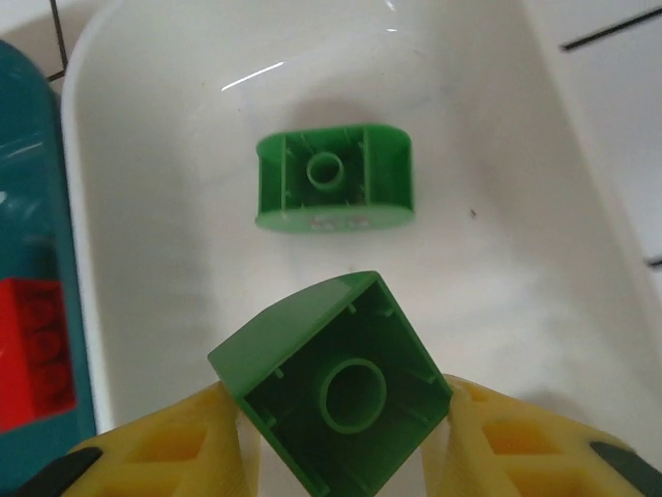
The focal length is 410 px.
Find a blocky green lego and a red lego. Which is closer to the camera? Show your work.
Blocky green lego: pixel (332, 373), depth ≈ 7.4 cm
Red lego: pixel (35, 361), depth ≈ 17.8 cm
Depths: 7.4 < 17.8
Answer: blocky green lego
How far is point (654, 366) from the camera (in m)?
0.102
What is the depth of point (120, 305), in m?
0.144
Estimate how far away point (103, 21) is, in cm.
15.2
